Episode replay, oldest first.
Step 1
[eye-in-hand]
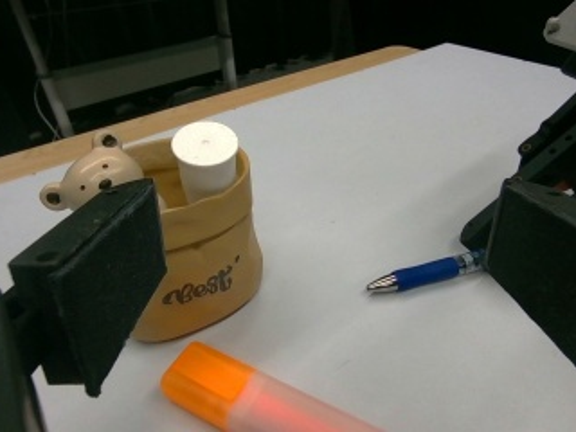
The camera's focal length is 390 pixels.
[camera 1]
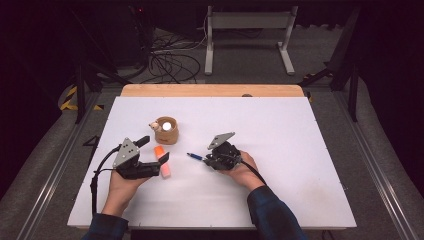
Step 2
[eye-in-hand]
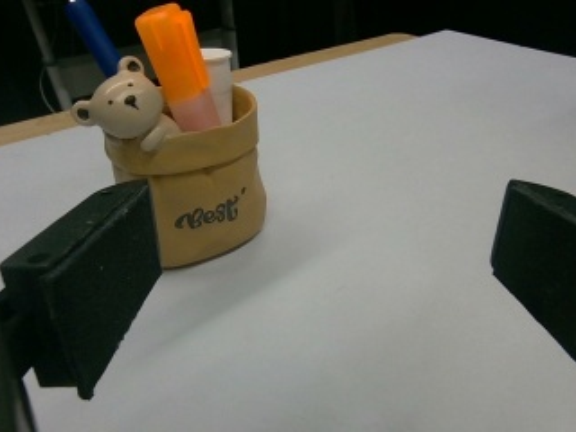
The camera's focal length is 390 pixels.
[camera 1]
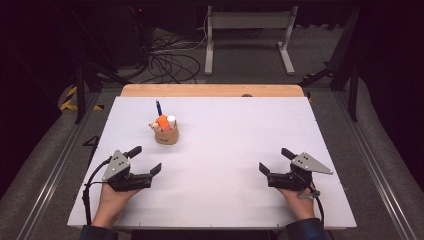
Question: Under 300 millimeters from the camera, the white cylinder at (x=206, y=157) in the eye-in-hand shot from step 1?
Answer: yes

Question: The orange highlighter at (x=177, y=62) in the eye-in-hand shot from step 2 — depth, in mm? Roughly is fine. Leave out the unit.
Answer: 167

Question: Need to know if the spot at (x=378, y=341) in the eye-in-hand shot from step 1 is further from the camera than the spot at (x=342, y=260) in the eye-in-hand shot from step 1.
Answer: no

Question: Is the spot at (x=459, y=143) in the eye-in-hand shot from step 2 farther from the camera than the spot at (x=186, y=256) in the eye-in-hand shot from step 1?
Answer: yes

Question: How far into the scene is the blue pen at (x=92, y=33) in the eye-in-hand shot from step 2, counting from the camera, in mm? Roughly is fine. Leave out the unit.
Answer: 193

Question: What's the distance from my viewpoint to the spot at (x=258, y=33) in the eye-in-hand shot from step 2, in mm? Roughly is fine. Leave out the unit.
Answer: 2389

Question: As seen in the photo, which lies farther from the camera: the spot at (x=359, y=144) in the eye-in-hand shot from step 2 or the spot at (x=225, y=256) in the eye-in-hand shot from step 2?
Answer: spot at (x=359, y=144) in the eye-in-hand shot from step 2

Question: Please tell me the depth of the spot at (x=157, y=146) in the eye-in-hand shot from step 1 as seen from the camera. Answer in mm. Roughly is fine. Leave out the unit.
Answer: 206

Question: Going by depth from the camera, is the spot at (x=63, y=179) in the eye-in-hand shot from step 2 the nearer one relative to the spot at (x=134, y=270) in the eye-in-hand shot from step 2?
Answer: no

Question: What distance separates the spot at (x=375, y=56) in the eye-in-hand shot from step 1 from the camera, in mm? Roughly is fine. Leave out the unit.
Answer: 625

